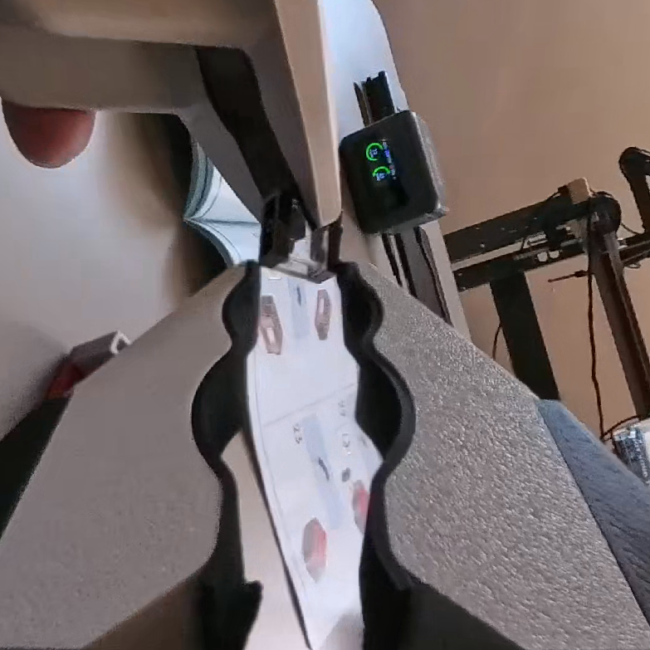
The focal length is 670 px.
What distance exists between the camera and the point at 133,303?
0.24 metres

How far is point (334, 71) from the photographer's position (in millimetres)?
546

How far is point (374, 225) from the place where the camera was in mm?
483

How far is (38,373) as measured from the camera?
19.3cm

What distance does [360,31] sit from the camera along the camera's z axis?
0.66 metres

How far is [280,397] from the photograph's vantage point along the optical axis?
11.94 inches

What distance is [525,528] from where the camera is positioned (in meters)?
0.08
